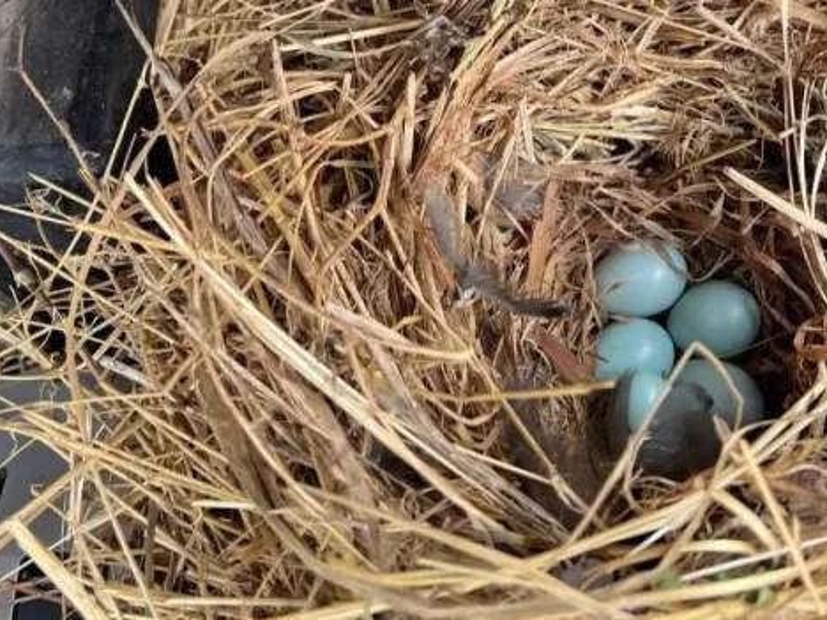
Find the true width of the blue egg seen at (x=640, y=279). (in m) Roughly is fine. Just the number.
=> 0.02
